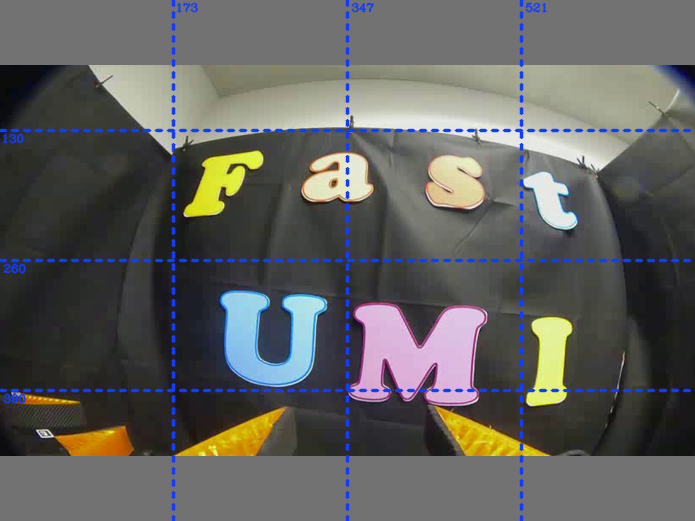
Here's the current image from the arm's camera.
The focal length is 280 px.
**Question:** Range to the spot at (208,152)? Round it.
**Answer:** 108 cm

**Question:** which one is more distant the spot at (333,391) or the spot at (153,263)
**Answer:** the spot at (153,263)

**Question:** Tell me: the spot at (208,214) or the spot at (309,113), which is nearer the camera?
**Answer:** the spot at (208,214)

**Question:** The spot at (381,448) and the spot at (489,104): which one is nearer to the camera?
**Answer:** the spot at (381,448)

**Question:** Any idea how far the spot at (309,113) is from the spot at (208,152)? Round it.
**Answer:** 53 cm

